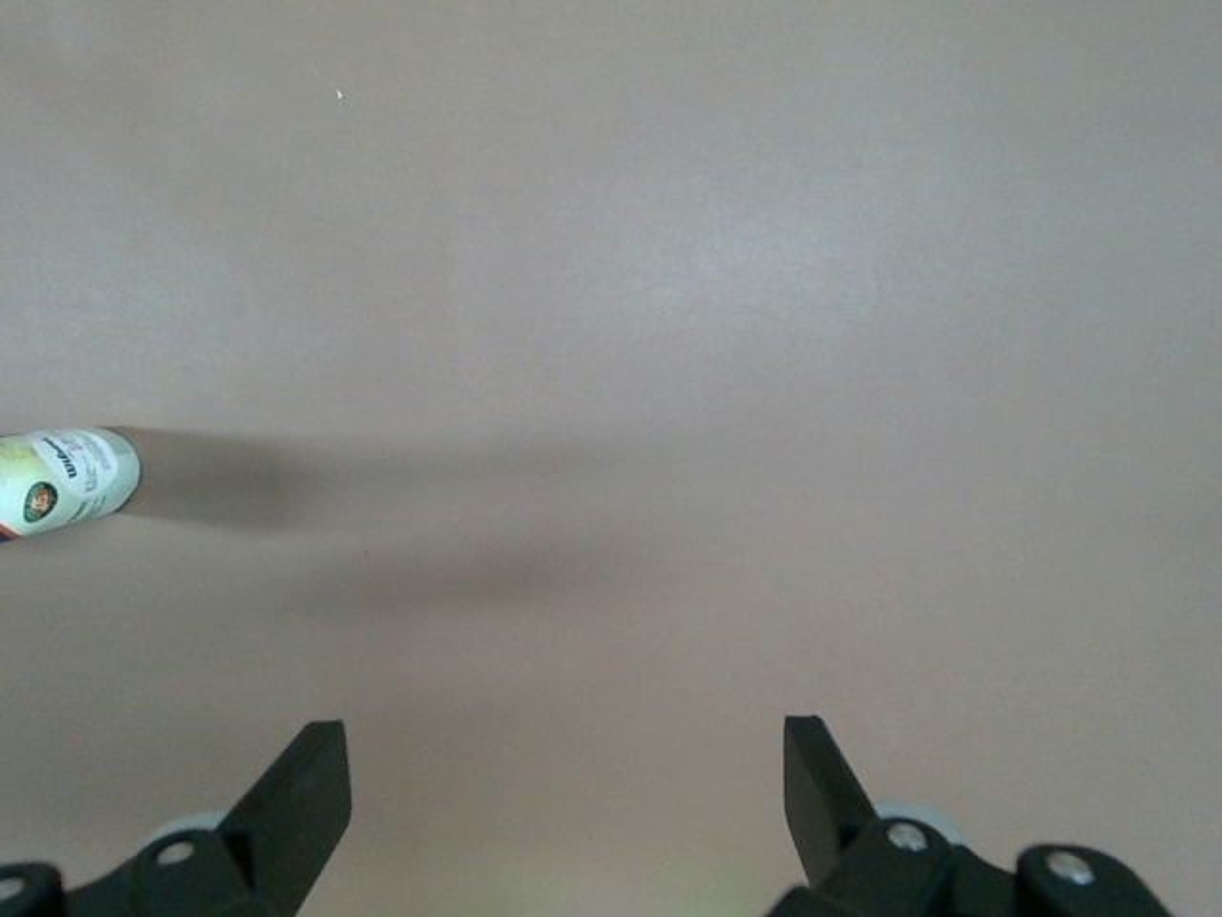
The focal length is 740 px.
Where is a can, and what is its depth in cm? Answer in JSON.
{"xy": [65, 482], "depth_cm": 52.3}
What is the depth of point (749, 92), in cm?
55.7
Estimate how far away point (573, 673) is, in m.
0.635
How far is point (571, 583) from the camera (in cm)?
62.2
